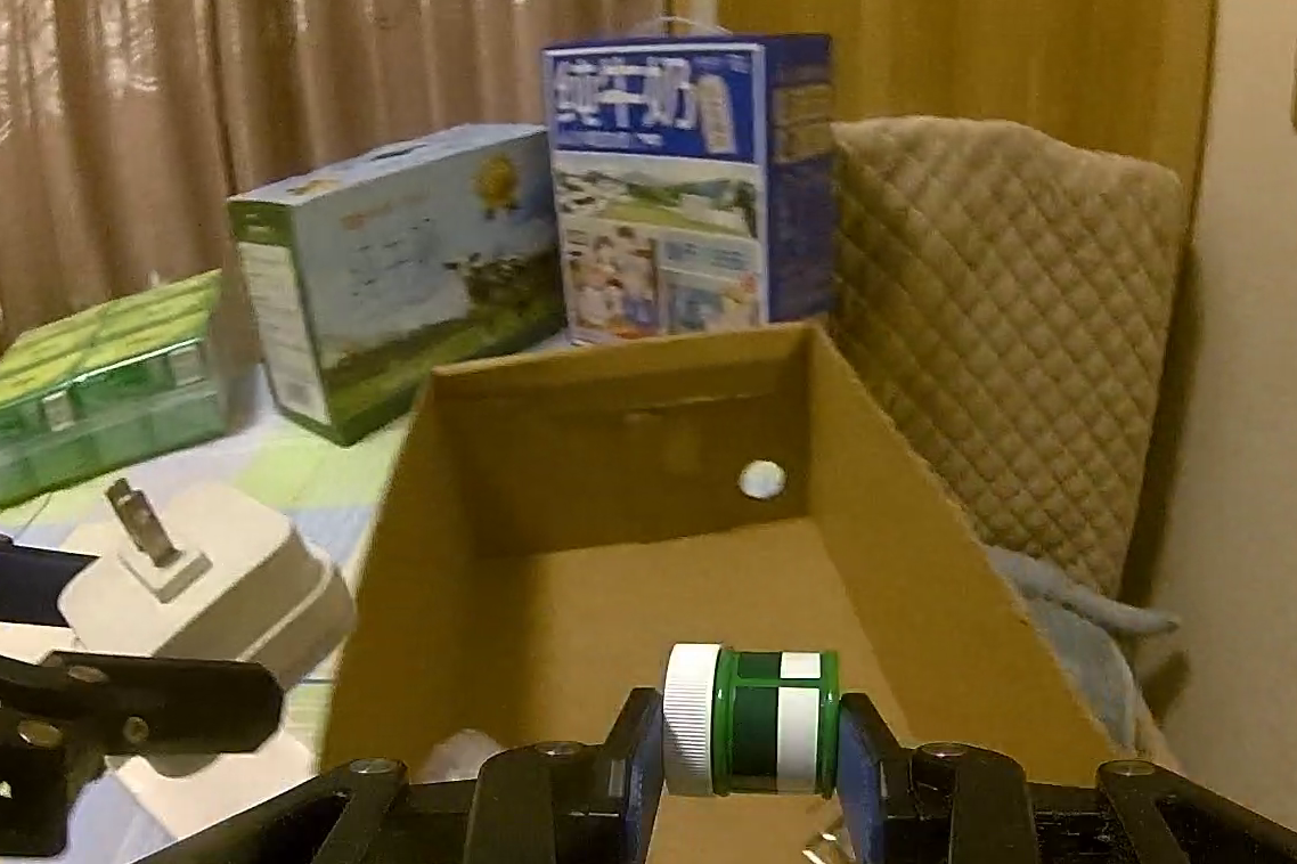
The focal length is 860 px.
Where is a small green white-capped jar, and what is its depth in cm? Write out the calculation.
Pixel: (748, 719)
Opposite edges: (751, 651), (751, 792)
Apparent span = 792 - 651 = 141 px
True span ≈ 2.4 cm
Distance from the camera = focal length * true span / apparent span = 860 * 2.4 / 141 = 14.6 cm
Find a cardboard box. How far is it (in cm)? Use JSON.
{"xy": [691, 154], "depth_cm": 59.4}
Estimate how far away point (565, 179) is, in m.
0.673
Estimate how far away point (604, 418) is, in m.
0.463
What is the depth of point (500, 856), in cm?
7.2
